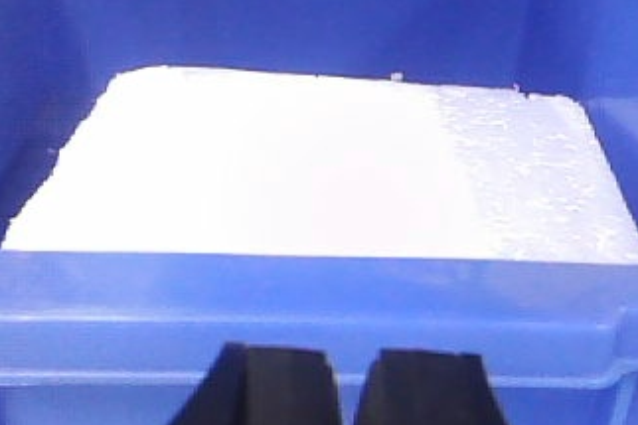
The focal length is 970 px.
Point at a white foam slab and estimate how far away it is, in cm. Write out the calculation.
Pixel: (324, 165)
Opposite edges: (58, 157), (611, 170)
Size in the image = sqrt((611 - 58)^2 + (170 - 157)^2) = 553 px
Actual size ≈ 24.6 cm
Depth = focal length * actual size / size in the image = 970 * 24.6 / 553 = 43.2 cm
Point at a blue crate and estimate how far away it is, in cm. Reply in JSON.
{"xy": [305, 315], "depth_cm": 17.4}
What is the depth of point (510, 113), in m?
0.494
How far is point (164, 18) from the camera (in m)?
0.636
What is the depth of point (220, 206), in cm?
39.2
